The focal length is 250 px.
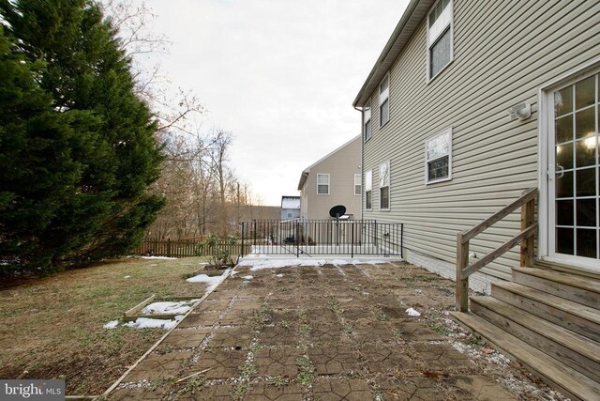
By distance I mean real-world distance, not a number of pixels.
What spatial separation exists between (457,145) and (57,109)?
9.17m

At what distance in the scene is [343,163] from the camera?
16750mm

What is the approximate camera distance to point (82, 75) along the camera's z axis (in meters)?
6.20

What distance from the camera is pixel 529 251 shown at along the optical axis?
10.1ft

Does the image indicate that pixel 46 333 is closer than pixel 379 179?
Yes

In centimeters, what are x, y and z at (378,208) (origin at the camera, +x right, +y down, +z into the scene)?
(281, 27, 891)

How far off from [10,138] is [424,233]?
8250 millimetres

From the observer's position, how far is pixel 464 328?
2871 mm

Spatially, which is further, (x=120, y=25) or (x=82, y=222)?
(x=120, y=25)

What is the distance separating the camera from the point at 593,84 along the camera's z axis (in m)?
2.61

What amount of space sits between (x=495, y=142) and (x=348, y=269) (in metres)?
3.87

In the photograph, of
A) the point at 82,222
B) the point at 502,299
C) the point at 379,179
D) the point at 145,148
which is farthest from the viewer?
the point at 379,179

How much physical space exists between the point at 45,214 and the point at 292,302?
16.8ft

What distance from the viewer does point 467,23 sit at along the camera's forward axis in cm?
455

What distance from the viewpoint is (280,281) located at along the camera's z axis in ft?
16.4

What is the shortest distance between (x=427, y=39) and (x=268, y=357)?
23.4ft

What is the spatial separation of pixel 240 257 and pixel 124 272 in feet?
9.48

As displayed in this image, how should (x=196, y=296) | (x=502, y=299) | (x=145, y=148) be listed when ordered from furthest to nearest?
(x=145, y=148) > (x=196, y=296) > (x=502, y=299)

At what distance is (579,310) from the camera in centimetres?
215

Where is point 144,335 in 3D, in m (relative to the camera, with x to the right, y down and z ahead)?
(-1.82, 1.58, 2.91)

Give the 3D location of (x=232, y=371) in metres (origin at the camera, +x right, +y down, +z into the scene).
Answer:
(-0.58, 1.45, 2.11)

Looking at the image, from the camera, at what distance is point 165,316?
3406 mm
